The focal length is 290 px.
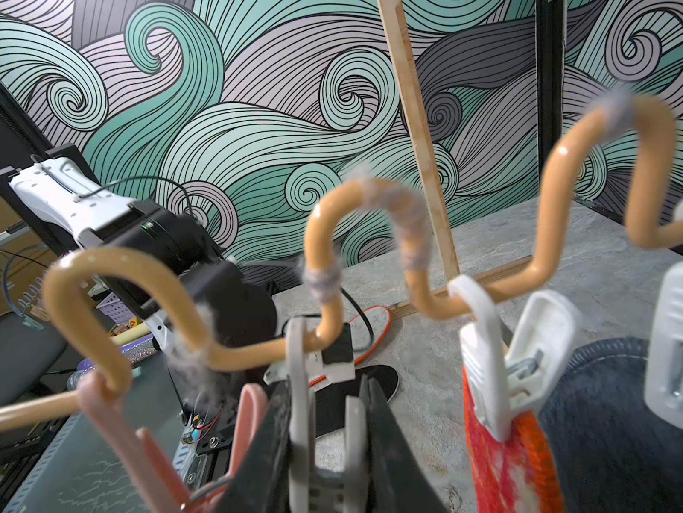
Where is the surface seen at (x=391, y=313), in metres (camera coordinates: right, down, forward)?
(0.094, 0.102, 0.566)

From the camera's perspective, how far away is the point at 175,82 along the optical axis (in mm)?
564

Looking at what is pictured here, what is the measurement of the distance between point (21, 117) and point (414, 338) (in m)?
0.90

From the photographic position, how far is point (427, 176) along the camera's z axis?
0.41m

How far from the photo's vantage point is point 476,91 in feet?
2.04

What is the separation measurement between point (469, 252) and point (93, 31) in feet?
2.79

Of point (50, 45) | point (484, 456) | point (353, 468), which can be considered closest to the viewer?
point (353, 468)

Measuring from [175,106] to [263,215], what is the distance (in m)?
0.28

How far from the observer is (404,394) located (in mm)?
437

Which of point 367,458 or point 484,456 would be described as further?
point 484,456

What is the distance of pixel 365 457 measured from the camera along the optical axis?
0.249 feet

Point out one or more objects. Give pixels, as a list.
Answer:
- dark grey insole (615,435)
- tan wavy bar (320,240)
- white peg (482,355)

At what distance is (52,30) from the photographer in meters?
0.51

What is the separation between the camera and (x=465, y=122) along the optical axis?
2.132 feet

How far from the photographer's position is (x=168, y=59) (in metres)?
0.55

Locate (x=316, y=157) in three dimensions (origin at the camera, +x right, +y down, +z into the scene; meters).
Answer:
(-0.060, -0.212, 0.656)

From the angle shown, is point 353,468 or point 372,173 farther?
point 372,173

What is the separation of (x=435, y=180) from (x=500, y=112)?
14.70 inches
